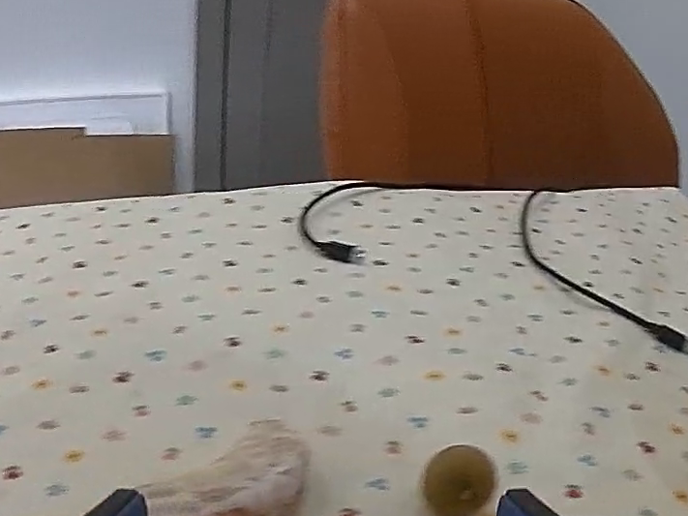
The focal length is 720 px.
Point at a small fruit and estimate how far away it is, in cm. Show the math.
Position in the image: (459, 477)
Opposite edges: (424, 496), (493, 466)
Span in the image = sqrt((493 - 424)^2 + (496 - 466)^2) = 75 px
True span ≈ 2.7 cm
Depth = focal length * true span / span in the image = 720 * 2.7 / 75 = 25.9 cm
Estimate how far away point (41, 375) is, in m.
0.312
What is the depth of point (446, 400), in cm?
31.5
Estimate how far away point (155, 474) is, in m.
0.267
